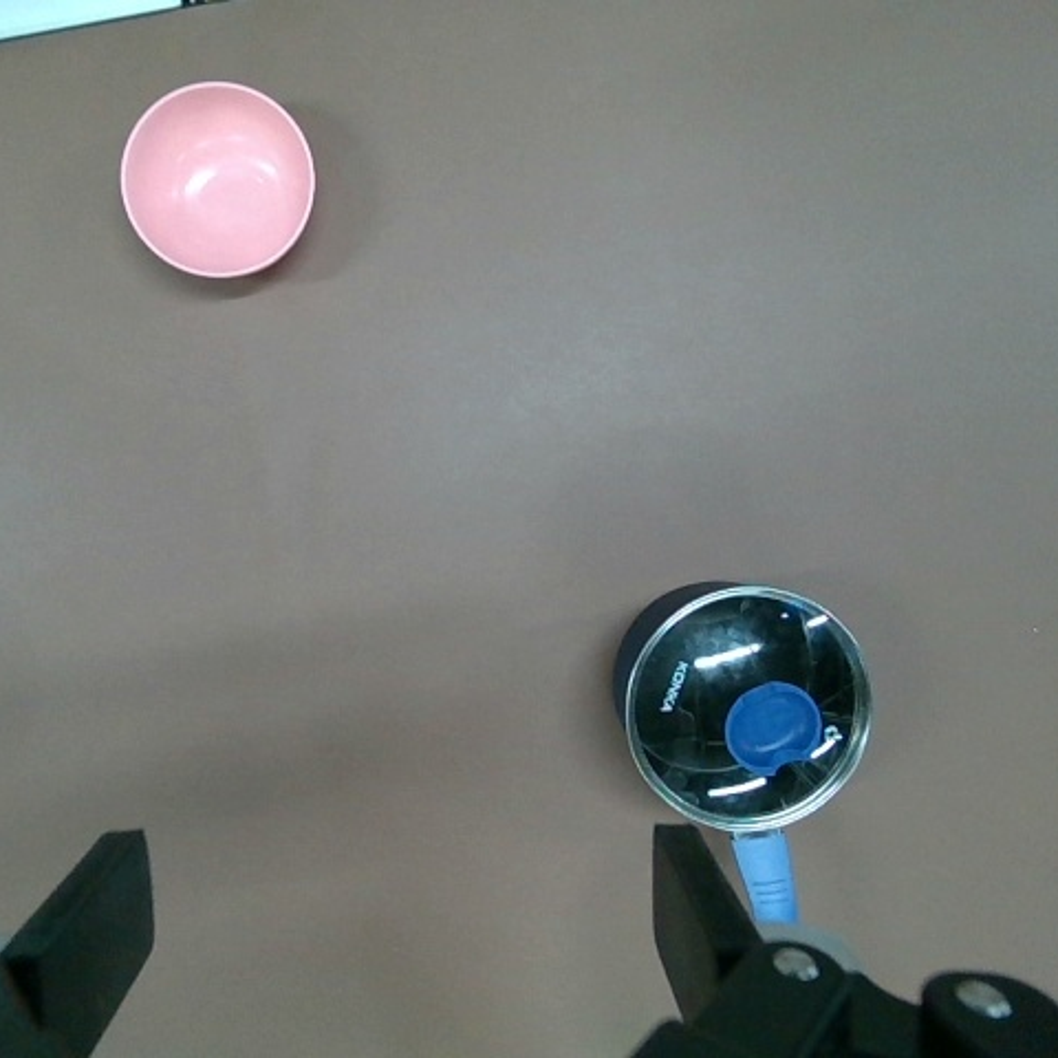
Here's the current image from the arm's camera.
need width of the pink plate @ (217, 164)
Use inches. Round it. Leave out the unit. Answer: 5
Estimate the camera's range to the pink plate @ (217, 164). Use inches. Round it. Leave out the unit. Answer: 25
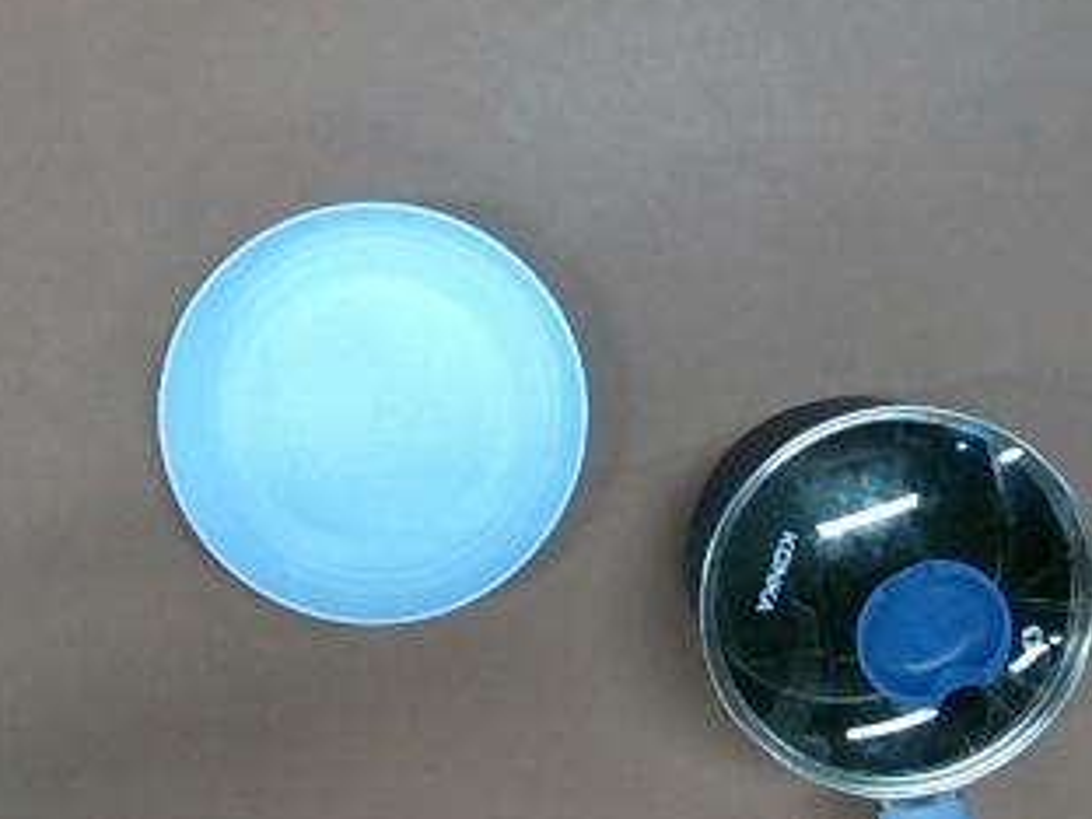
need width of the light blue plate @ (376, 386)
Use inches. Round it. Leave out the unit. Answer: 8
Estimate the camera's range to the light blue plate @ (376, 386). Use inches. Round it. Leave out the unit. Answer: 26
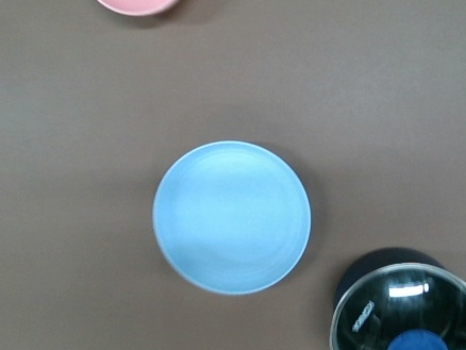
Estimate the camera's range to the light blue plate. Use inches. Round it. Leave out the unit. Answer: 21
